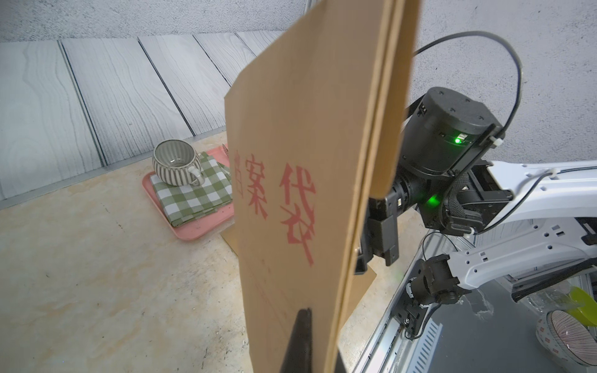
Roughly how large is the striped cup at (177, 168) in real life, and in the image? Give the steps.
Actual span ≈ 10.8 cm
Endpoints: (177, 139), (178, 185)
Span in the image = √((178 - 177)² + (185 - 139)²) = 46 px
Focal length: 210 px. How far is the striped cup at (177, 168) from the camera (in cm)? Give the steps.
Distance from the camera = focal length × actual span / span in the image = 210 × 10.8 / 46 = 49.3 cm
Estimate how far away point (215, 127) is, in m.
0.707
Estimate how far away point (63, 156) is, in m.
0.455
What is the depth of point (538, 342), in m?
0.552
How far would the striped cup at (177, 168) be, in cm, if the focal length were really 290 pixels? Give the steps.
Distance from the camera = focal length × actual span / span in the image = 290 × 10.8 / 46 = 68.1 cm
